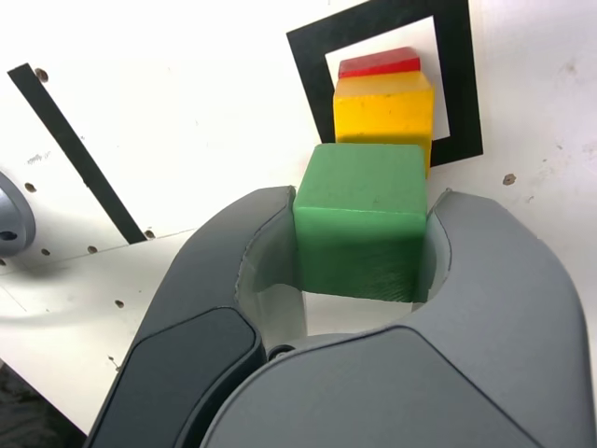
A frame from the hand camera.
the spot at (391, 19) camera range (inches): 7.9
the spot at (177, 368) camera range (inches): 2.6
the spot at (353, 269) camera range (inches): 4.4
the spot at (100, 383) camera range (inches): 17.8
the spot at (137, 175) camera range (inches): 10.9
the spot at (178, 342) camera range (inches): 2.7
